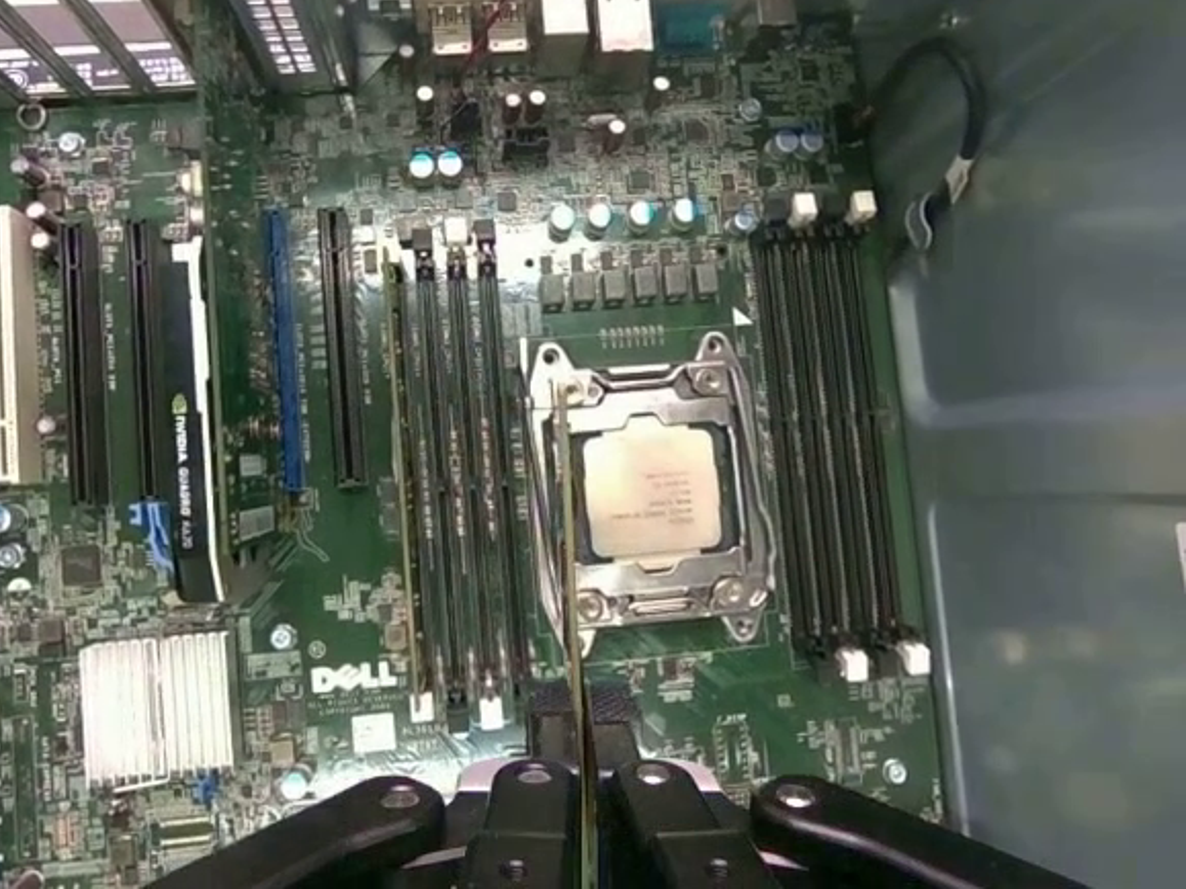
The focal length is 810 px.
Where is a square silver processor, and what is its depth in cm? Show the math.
Location: (674, 541)
Opposite edges: (643, 365), (659, 621)
Size in pixels = sqrt((659 - 643)^2 + (621 - 365)^2) = 256 px
True size: about 8.3 cm
Distance from the camera = focal length * true size / size in pixels = 810 * 8.3 / 256 = 26.3 cm
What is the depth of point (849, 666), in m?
0.250
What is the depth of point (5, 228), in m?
0.247
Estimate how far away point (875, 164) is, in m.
0.282
